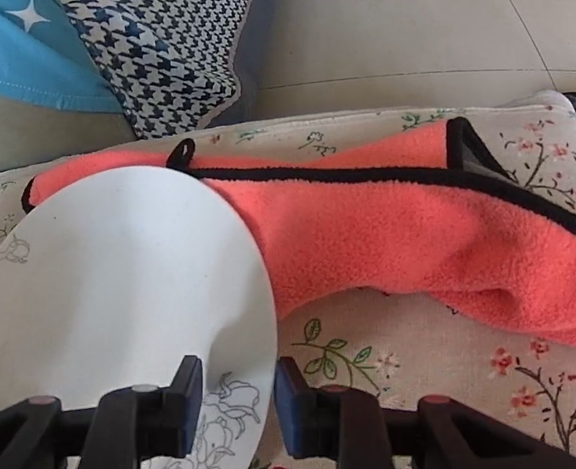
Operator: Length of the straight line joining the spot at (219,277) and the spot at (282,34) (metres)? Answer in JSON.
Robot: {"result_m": 0.857}
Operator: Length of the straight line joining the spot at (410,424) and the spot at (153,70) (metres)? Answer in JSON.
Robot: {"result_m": 0.389}
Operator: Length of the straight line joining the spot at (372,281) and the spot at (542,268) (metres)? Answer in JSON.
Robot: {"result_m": 0.064}
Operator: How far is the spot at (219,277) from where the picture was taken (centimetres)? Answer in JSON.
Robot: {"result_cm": 18.9}
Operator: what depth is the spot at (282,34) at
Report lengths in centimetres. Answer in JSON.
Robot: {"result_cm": 92.5}
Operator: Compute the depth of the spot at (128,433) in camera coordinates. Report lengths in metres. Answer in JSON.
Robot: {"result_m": 0.072}
